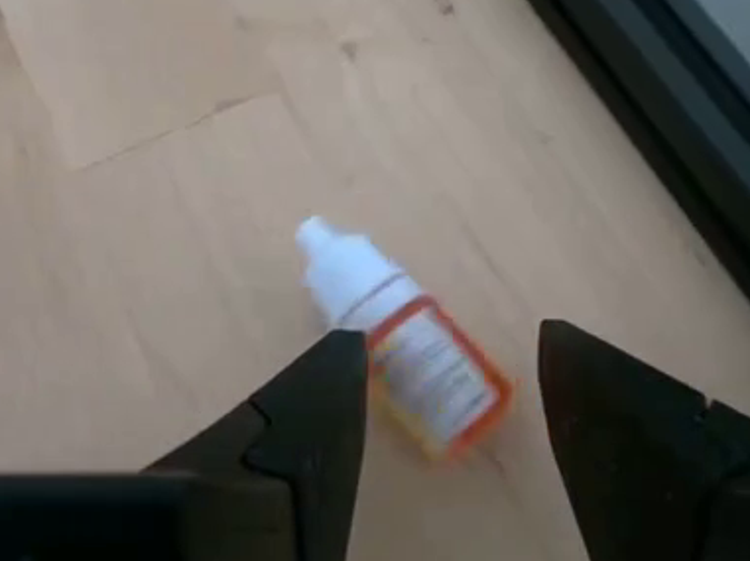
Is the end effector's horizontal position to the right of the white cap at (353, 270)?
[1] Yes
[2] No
[1]
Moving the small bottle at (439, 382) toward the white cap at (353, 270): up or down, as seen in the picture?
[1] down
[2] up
[2]
